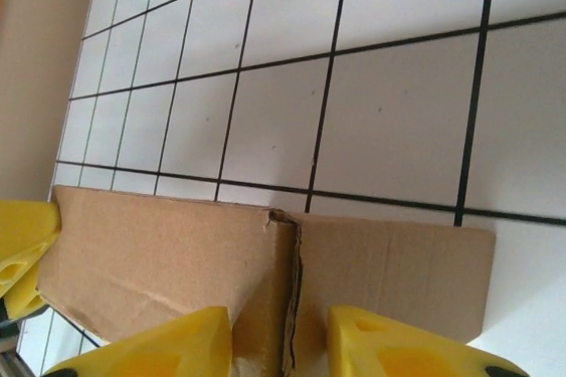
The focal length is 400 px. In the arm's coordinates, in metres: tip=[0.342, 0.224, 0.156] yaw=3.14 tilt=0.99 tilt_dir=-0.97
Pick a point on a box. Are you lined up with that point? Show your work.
Box: pixel (134, 262)
Where the gripper would land if lowered vertically: (277, 328)
Offset right in the picture ≈ -0.068 m
Offset up in the picture ≈ 0.021 m
Picture right, in the arm's axes = (cos(yaw), sin(yaw)) = (cos(3.14), sin(3.14)) = (-1.000, 0.002)
Picture up, in the arm's axes = (-sin(yaw), cos(yaw)) = (-0.002, -1.000)
Move = offset right × picture right + offset up × picture up = -0.068 × (-1.000, 0.002) + 0.021 × (-0.002, -1.000) = (0.068, -0.021) m
Target = tip + move = (0.342, 0.224) + (0.068, -0.021) = (0.410, 0.203) m
Distance to move = √(0.068² + (-0.021)²) = 0.071 m
Lined up (within 0.02 m)? 0.071 ≥ 0.02, so no
